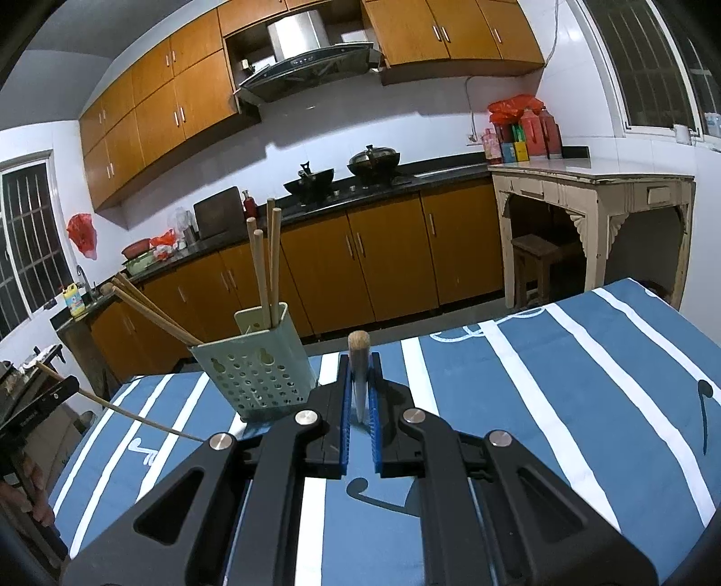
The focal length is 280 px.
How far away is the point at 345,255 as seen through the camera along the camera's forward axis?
144.8cm

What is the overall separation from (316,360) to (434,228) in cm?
112.3

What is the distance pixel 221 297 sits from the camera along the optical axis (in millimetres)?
1556

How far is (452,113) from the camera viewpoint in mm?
1573

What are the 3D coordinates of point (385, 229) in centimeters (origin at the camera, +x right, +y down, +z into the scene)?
(12.7, -32.1, 138.6)

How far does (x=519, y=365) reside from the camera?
31.9 cm

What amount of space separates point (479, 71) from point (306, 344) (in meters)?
2.22

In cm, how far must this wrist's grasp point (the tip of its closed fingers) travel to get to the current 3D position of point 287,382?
21.8

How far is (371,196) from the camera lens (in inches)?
51.73

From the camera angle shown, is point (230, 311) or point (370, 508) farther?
point (230, 311)

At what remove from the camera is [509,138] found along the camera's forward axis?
1.51 meters

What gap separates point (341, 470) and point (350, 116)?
6.531 feet

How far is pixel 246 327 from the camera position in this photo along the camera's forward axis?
0.34 m

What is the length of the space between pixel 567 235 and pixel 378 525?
1390 millimetres

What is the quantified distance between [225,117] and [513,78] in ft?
6.77

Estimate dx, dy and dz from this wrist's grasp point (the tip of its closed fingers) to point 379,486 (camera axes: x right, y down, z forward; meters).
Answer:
(0.018, 0.156, 0.099)

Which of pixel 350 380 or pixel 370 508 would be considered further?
pixel 370 508

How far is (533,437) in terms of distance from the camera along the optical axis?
22.0 cm

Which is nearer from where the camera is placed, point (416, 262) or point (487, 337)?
point (487, 337)

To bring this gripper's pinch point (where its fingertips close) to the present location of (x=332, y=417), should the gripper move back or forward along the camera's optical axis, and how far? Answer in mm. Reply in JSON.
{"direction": "back", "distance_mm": 50}

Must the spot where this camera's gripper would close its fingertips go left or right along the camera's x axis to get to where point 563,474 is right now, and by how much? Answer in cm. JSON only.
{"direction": "right", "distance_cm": 19.1}

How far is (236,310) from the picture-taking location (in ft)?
5.22

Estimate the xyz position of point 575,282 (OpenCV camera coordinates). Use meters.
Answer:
(1.123, -0.052, 1.130)

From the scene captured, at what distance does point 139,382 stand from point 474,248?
1554mm

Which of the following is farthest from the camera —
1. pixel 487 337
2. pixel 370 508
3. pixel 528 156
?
pixel 528 156

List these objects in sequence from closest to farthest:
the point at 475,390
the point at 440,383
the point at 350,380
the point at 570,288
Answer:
the point at 350,380 < the point at 475,390 < the point at 440,383 < the point at 570,288

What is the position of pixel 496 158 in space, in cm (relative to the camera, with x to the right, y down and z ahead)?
(94.1, -92.2, 158.9)
